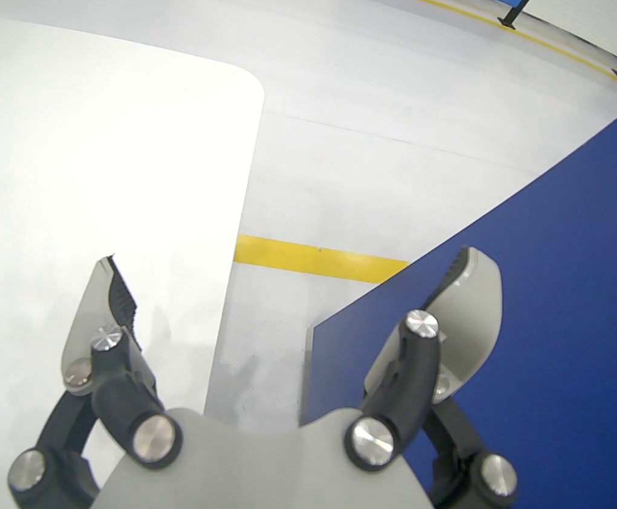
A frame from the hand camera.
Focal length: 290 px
Q1. nearer the camera? the point at x=382, y=165 or the blue panel at x=566, y=295
Tell me briefly.
A1. Pretty sure it's the blue panel at x=566, y=295.

Q2. What depth does the camera see the point at x=415, y=74 at? I need it in centimeters. Tell me briefly.
A2. 167 cm.

Q3. Of the point at x=268, y=3 and the point at x=350, y=163, is the latter farther from the camera?
A3. nope

